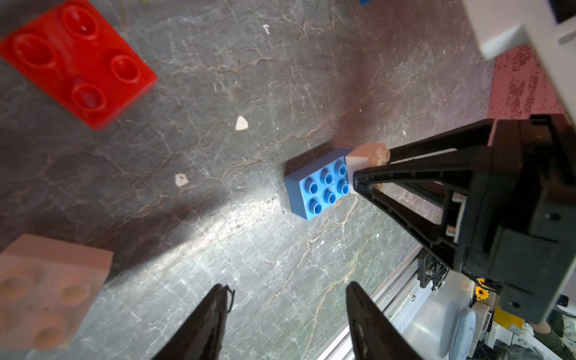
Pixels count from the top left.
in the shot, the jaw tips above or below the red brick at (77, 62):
below
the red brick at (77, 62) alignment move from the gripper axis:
left 0.073 m and up 0.090 m
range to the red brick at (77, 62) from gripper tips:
0.117 m
